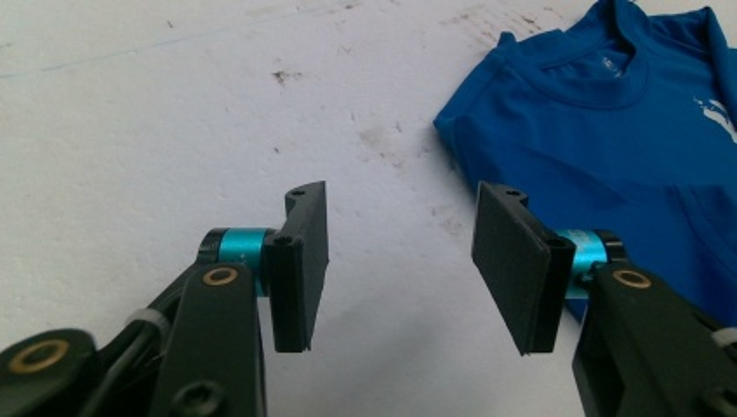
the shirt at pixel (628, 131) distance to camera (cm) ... 20.4
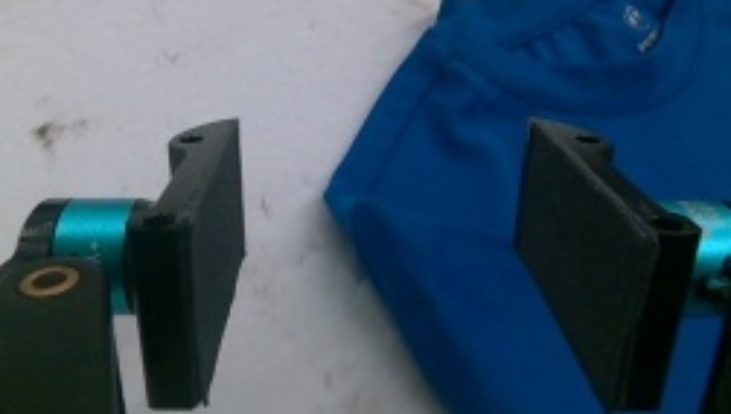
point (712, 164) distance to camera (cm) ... 20.6
